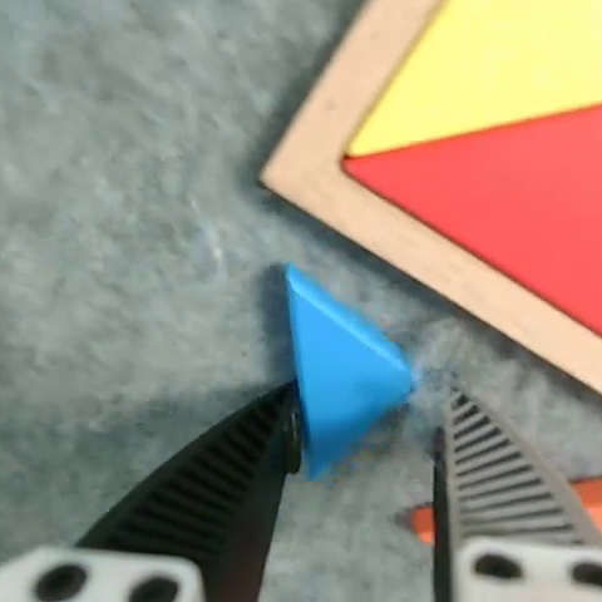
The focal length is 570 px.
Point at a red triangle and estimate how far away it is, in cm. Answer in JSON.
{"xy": [598, 206], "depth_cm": 8.9}
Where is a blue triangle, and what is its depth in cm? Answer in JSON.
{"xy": [353, 373], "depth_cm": 10.7}
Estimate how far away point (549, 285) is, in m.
0.095
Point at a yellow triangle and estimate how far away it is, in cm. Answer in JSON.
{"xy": [496, 62], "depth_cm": 7.9}
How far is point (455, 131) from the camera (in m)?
0.084
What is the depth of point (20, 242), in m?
0.102
